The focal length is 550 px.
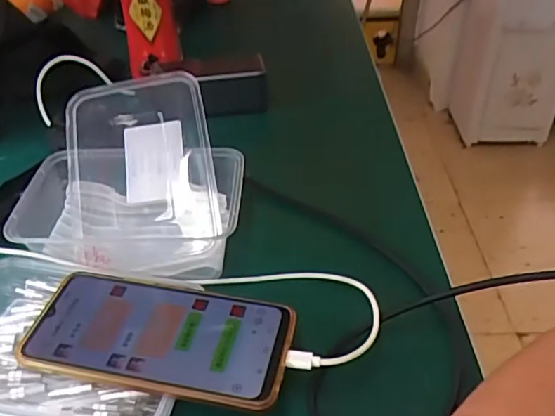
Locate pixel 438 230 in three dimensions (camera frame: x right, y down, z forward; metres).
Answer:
(0.467, 0.066, 1.600)

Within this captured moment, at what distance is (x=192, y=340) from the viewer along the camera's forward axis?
34.7 centimetres

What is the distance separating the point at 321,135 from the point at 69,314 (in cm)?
42.6

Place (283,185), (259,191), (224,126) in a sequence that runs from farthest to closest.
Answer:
1. (283,185)
2. (224,126)
3. (259,191)

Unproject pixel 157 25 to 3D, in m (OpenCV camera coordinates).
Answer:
(-0.148, -0.225, 0.680)

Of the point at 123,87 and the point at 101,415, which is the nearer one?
the point at 101,415

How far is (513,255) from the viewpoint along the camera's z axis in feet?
5.093

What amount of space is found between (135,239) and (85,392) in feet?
0.548

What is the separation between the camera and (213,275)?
1.439ft

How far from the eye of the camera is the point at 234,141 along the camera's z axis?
0.700 metres

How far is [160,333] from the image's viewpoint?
1.157ft

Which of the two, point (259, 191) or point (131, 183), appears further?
point (259, 191)

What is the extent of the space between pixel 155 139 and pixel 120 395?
0.232 metres

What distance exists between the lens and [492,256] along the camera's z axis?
156.4 cm

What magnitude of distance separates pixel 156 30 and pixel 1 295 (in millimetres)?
398

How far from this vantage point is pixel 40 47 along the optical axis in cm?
77.9

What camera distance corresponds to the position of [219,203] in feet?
1.607

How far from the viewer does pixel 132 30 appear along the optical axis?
686 millimetres

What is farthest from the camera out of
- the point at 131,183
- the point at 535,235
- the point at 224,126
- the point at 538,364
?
the point at 535,235

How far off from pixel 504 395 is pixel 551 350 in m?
0.055

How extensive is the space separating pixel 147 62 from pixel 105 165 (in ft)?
0.843

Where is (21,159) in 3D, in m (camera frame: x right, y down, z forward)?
(-0.272, -0.052, 0.585)

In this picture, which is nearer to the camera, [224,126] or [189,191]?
[189,191]
